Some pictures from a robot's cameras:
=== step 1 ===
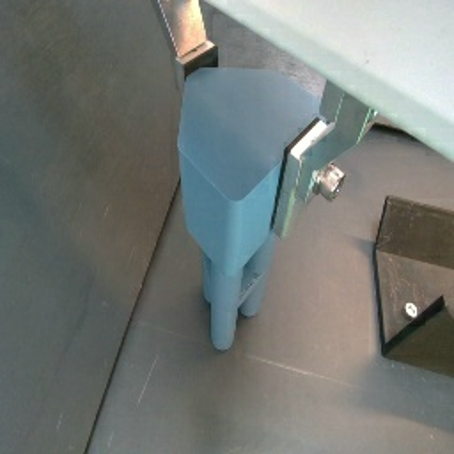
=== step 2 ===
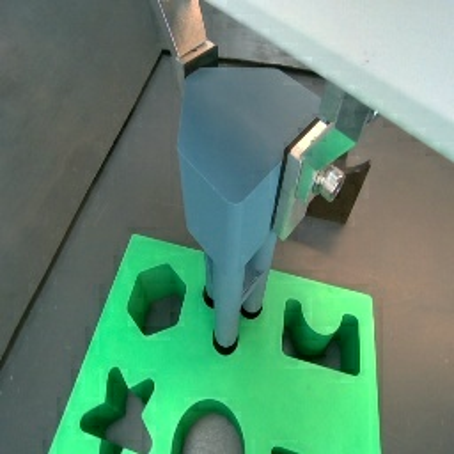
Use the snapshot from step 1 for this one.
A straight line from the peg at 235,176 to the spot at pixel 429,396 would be 21.7 cm long.
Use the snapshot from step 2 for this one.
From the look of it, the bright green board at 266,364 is 22.0 cm from the camera.
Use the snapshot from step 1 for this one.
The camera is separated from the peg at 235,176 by 12.3 cm.
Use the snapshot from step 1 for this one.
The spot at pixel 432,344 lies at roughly 19.9 cm from the camera.
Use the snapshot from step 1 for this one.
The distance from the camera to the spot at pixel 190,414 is 20.4 cm.
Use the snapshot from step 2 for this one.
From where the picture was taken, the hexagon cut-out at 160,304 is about 29.4 cm away.
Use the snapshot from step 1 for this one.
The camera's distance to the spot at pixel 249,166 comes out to 12.6 cm.
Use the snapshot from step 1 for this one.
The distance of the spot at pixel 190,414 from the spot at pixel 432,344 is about 17.9 cm.
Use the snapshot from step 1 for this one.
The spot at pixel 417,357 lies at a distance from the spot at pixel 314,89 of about 25.5 cm.
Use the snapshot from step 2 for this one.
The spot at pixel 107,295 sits 30.5 cm from the camera.
